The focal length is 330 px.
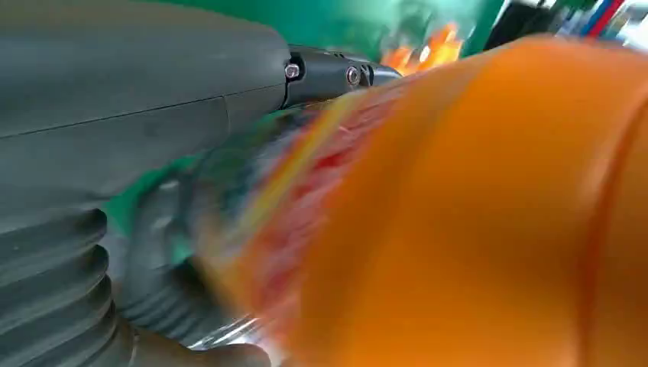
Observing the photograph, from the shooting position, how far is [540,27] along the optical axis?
0.743 meters

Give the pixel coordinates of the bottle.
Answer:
(473, 215)

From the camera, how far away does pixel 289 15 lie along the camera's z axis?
0.300 meters
